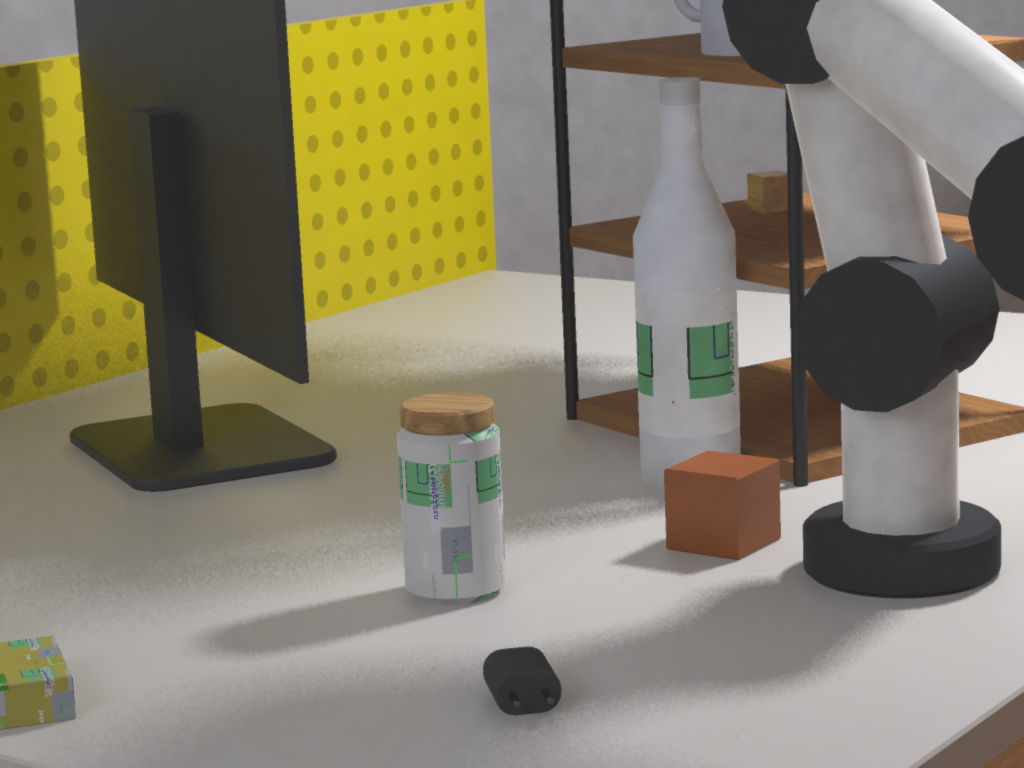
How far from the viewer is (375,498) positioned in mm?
1895

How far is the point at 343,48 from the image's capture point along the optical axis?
2582 millimetres

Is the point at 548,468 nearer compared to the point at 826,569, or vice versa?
the point at 826,569

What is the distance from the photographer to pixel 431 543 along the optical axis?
63.71 inches

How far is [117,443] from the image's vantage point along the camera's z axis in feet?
6.756

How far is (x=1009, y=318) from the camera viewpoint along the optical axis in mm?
2439

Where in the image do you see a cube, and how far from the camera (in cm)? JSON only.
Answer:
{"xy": [767, 191], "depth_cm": 210.3}

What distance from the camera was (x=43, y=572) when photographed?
1743mm

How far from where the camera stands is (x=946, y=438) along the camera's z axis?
5.292 feet

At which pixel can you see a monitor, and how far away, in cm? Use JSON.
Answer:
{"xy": [196, 227], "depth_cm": 198.1}

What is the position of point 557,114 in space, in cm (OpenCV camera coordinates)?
(3.7, -21.9, 205.6)

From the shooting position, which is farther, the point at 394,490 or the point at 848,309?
the point at 394,490

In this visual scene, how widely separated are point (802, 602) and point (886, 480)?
0.095 m

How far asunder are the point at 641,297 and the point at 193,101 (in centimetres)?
38.2

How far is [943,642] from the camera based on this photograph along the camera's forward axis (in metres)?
1.516

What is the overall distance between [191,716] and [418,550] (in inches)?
9.13

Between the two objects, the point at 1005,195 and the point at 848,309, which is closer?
the point at 1005,195

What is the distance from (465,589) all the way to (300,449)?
421 mm

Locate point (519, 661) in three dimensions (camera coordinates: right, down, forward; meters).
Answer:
(0.004, 0.158, 1.438)
